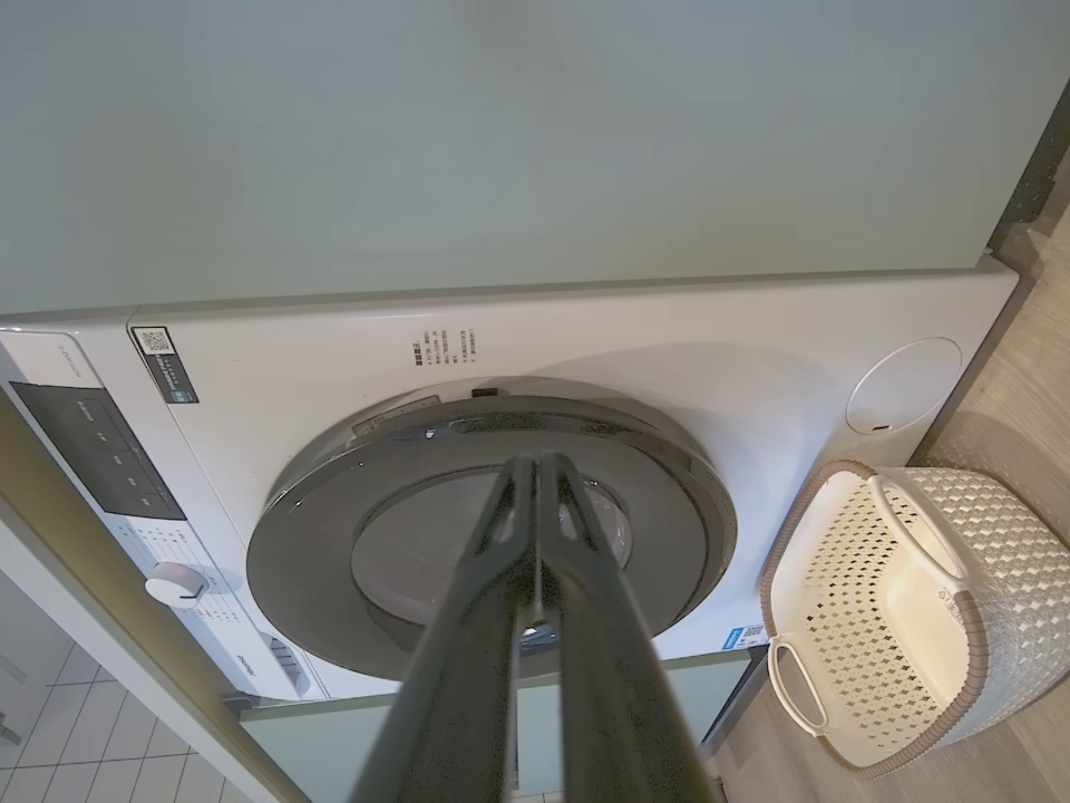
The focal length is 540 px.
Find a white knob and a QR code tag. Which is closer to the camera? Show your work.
White knob: pixel (175, 583), depth ≈ 50.2 cm
QR code tag: pixel (151, 336), depth ≈ 34.5 cm
Comparison: 34.5 < 50.2
Closer: QR code tag
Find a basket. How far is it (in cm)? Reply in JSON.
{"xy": [933, 615], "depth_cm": 56.3}
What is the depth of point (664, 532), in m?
0.51
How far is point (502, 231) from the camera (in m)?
0.34
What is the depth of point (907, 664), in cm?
58.9
